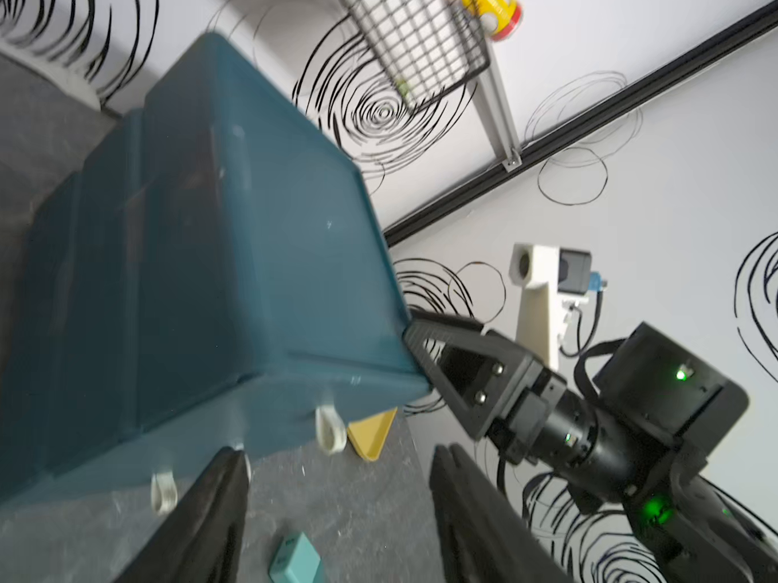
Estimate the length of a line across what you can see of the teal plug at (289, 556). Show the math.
Physical span: about 4.6 cm
Edge pixels: (271, 556), (319, 556)
Span in pixels = 319 - 271 = 48 px
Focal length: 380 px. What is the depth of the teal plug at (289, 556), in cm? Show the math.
Depth = focal length * physical span / span in pixels = 380 * 4.6 / 48 = 36.4 cm
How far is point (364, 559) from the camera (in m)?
0.467
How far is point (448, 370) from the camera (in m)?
0.286
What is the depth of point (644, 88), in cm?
71.1
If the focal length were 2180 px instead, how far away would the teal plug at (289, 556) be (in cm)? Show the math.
Depth = focal length * physical span / span in pixels = 2180 * 4.6 / 48 = 208.9 cm
